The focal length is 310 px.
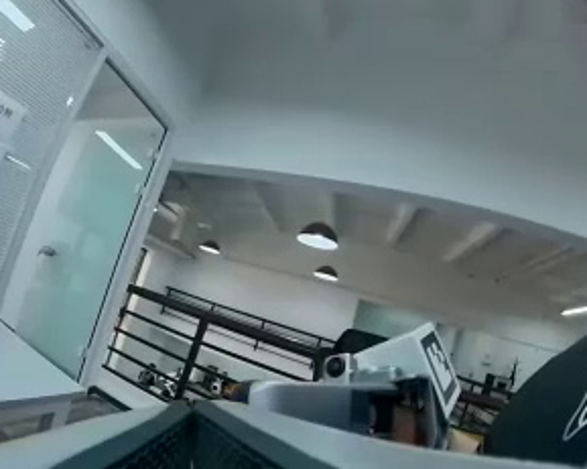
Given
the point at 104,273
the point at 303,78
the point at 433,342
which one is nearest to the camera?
the point at 433,342

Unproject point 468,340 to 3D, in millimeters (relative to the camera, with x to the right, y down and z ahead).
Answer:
(3824, 2154, 6368)

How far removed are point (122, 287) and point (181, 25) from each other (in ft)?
7.411

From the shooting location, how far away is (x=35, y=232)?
136.8 centimetres

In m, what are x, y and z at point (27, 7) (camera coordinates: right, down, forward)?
(-1.241, -1.230, 0.976)

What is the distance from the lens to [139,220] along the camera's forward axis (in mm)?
2173

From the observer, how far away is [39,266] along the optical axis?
56.64 inches

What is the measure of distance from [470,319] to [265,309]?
4177mm

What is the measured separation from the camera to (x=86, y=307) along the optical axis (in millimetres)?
1867

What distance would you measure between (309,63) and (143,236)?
2.099 meters

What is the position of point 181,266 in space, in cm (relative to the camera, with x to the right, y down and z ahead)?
(-226.3, 66.9, 597.4)

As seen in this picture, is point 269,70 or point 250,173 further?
point 269,70

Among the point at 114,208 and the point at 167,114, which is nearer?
the point at 114,208

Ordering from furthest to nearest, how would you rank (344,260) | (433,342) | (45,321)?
1. (344,260)
2. (45,321)
3. (433,342)

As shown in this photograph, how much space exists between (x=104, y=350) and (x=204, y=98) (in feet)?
7.850

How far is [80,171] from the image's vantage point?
5.359ft

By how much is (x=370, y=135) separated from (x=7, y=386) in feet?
8.174

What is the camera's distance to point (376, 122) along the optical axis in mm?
2357

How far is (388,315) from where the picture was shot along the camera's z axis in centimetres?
634.5

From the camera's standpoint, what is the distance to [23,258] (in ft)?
4.308

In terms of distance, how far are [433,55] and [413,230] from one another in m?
3.805

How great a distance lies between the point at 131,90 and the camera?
191.3 centimetres

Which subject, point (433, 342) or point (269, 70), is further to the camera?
point (269, 70)
